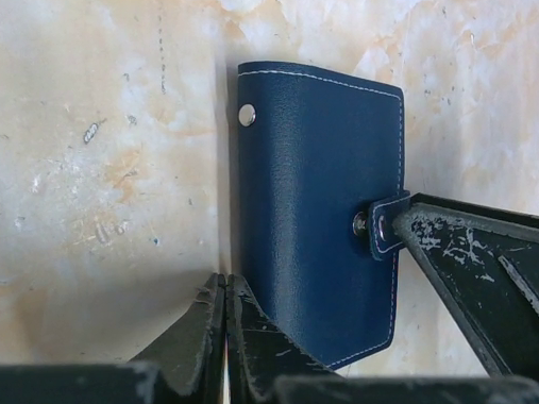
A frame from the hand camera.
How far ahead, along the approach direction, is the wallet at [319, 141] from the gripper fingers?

39 millimeters.

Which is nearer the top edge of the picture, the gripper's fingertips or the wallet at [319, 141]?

The wallet at [319, 141].

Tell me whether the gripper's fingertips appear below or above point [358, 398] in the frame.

Above.

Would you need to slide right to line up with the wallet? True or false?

True.

